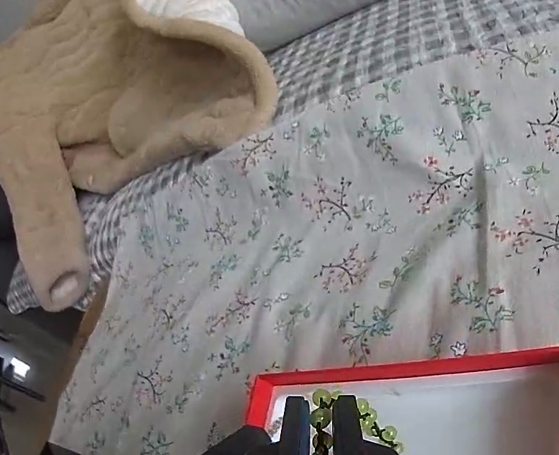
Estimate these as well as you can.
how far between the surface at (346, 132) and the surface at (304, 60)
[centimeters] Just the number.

23.3

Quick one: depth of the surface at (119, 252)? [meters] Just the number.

0.689

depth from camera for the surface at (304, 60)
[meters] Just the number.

0.602

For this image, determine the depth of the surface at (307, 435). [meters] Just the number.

0.096

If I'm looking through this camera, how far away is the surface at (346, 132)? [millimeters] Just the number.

422

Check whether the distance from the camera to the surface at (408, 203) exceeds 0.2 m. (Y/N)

Y

